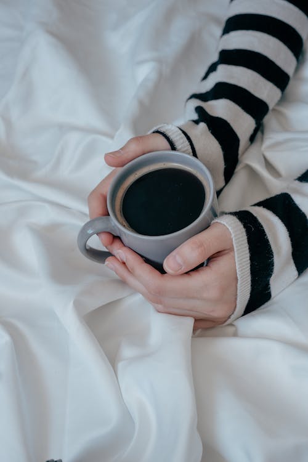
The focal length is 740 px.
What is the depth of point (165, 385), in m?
0.564
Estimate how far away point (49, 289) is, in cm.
62.6
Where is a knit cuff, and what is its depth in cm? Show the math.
Location: (239, 263)
Edge pixels: (233, 216), (243, 312)
Apparent span = √((243 - 233)² + (312 - 216)²) = 97 px
Physical span ≈ 7.8 cm
Distance = focal length · physical span / apparent span = 740 · 7.8 / 97 = 59.5 cm
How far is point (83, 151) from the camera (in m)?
0.736
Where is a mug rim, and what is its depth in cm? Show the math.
Location: (155, 156)
Edge pixels: (108, 210), (210, 175)
Apparent span = √((210 - 108)² + (210 - 175)²) = 108 px
Physical span ≈ 8.5 cm
Distance = focal length · physical span / apparent span = 740 · 8.5 / 108 = 58.2 cm
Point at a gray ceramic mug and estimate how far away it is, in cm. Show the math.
Location: (138, 239)
Edge pixels: (84, 254), (207, 169)
Apparent span = √((207 - 84)² + (254 - 169)²) = 150 px
Physical span ≈ 11.8 cm
Distance = focal length · physical span / apparent span = 740 · 11.8 / 150 = 58.2 cm
